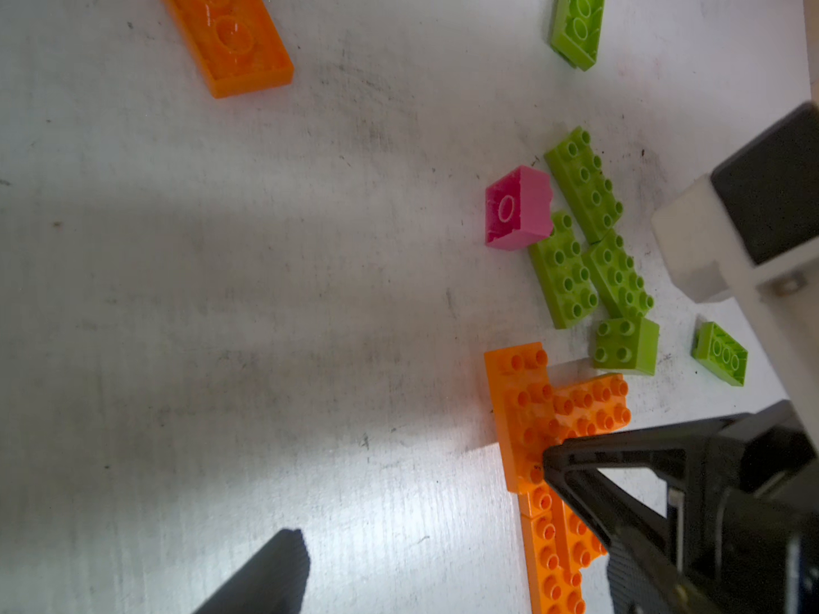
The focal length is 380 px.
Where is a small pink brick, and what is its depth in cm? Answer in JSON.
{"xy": [519, 198], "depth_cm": 19.0}
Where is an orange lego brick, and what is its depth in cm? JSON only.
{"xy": [230, 33], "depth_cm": 14.2}
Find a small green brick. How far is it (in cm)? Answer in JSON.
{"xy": [627, 338], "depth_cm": 23.3}
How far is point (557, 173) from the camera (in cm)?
23.7
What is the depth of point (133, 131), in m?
0.13
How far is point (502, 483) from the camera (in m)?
0.21
